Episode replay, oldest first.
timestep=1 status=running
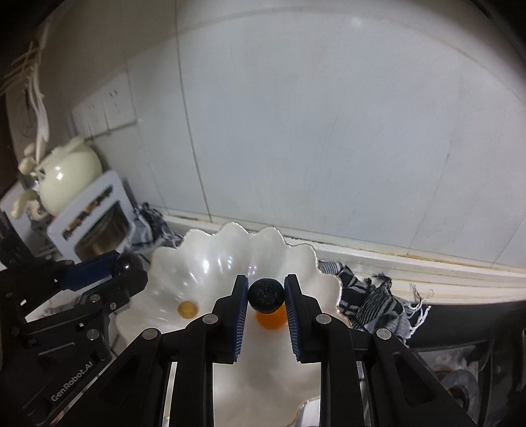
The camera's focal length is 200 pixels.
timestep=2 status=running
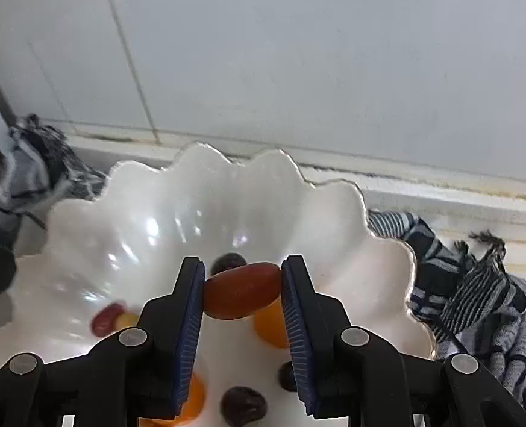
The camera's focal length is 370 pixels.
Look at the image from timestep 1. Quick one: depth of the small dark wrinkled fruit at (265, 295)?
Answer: ~110 mm.
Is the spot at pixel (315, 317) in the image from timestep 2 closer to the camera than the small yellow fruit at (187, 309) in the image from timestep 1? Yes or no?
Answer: Yes.
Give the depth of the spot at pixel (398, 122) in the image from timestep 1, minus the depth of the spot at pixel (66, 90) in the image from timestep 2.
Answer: -142 mm.
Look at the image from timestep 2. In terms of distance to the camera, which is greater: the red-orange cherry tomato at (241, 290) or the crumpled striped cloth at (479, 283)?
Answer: The crumpled striped cloth.
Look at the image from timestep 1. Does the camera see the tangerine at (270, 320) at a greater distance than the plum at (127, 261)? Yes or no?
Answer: Yes.
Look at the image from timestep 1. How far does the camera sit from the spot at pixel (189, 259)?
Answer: ~291 mm.
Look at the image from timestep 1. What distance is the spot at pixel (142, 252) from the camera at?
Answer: ~336 mm.
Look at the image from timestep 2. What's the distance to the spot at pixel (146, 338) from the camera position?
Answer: ~80 mm.
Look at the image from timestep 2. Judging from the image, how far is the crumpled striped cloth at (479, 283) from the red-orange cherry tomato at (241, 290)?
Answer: ~205 mm.
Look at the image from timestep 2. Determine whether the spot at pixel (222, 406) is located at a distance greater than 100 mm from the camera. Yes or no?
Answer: Yes.
